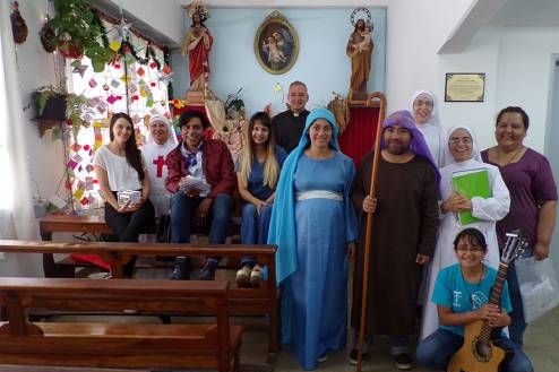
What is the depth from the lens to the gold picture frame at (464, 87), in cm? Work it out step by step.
Edges: (444, 86), (485, 86)
Real size across the view ≈ 30.5 cm
Size in the image = 485 - 444 = 41 px
Focal length ≈ 430 px
Distance from the camera = focal length · real size / size in the image = 430 · 30.5 / 41 = 319.9 cm
